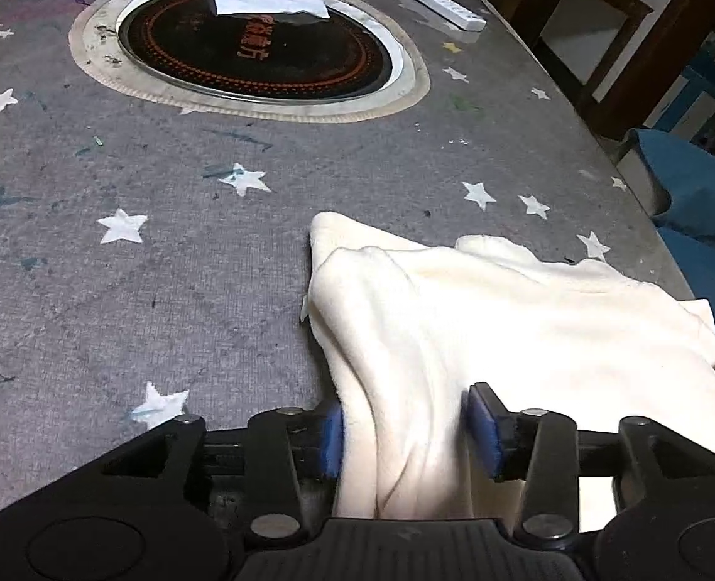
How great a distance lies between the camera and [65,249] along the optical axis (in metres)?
0.17

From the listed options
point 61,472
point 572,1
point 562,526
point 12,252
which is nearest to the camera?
point 562,526

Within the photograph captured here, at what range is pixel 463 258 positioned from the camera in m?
0.20

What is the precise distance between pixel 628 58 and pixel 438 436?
2.50m

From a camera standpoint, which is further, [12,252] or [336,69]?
[336,69]

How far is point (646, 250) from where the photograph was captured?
0.31 meters

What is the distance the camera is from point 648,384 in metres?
0.19

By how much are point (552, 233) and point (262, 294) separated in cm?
19.1

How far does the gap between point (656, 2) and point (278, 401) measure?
100.18 inches

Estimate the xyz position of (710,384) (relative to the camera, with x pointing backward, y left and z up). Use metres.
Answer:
(-0.203, -0.195, -0.055)

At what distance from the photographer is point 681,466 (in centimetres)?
6.8

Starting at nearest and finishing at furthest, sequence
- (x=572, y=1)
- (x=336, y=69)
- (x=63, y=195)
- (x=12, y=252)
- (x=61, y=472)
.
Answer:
(x=61, y=472) → (x=12, y=252) → (x=63, y=195) → (x=336, y=69) → (x=572, y=1)

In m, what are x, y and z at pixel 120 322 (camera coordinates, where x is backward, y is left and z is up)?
(-0.163, 0.092, -0.013)

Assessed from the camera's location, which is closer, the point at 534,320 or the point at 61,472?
the point at 61,472

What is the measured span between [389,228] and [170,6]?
0.31m

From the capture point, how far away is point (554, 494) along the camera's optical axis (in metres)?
0.07

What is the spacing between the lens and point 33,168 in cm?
19.1

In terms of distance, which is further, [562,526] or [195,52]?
[195,52]

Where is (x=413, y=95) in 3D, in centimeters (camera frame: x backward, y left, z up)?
(-33.8, -4.1, 15.1)

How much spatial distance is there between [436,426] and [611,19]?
2.70 meters

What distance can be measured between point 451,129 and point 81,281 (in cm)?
26.4

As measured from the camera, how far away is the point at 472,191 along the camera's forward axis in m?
0.28

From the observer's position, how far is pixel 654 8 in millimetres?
1645
